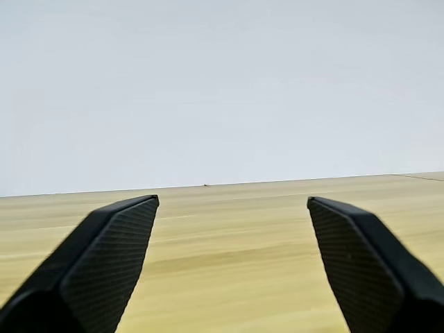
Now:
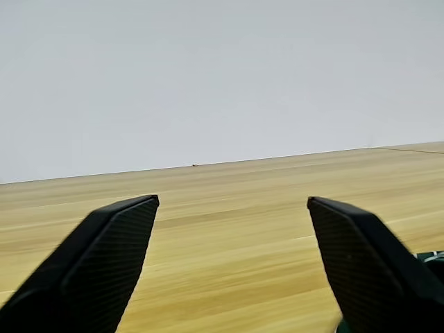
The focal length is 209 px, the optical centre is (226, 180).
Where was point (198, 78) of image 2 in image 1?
[215, 96]
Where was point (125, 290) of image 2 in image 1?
on the gripper
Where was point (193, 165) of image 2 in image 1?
[205, 185]
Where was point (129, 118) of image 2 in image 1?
[142, 134]
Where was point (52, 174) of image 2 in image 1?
[57, 188]
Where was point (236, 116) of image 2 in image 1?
[253, 136]
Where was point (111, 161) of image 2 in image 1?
[120, 178]
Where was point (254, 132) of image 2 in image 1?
[270, 153]
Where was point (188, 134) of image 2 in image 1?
[201, 152]
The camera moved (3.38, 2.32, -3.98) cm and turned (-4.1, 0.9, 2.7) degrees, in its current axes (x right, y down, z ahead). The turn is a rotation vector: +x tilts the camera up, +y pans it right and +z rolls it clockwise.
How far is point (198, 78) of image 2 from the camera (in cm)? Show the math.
In image 1: (215, 96)
Lens distortion: small
With the camera's turn undone = (215, 96) rotated by (4.1, -0.9, -2.7) degrees = (207, 79)
Disparity in x = 207 − 198 = 9 px, too small to triangulate
Estimated depth ≈ 67.5 cm
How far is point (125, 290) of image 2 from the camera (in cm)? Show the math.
In image 1: it moves with the camera, so can't triangulate
Estimated depth ≈ 7.2 cm
